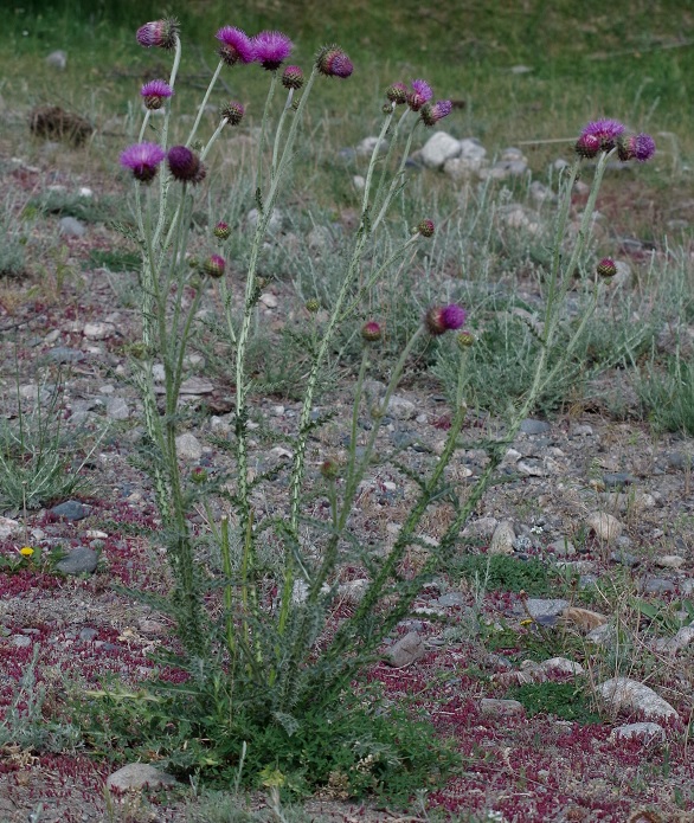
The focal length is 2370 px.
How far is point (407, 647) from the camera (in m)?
6.441
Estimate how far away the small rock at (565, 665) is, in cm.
641.8
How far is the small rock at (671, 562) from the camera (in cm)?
776.6
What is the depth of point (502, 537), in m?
7.969
